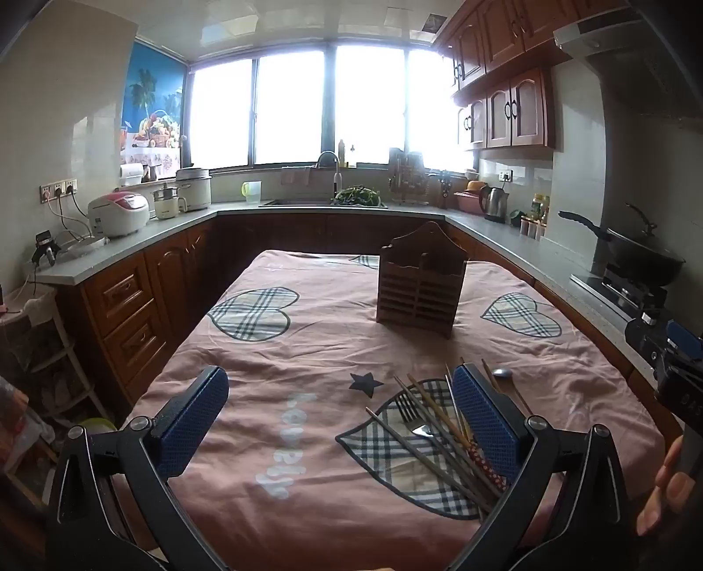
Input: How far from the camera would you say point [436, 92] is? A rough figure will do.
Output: Around 182 centimeters.
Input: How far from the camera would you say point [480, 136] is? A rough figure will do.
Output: Around 142 centimeters.
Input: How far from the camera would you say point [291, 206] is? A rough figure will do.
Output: Around 159 centimeters.
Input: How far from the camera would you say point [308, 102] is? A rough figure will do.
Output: Around 193 centimeters.
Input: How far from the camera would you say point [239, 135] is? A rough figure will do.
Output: Around 204 centimeters.
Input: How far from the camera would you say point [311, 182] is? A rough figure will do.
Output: Around 199 centimeters.
